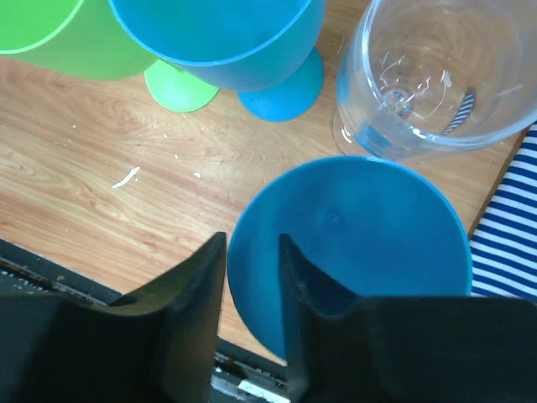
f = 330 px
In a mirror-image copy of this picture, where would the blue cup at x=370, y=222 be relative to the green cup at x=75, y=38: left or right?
left
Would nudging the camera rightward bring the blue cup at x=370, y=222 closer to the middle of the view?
yes
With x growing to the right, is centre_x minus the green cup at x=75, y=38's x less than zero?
no
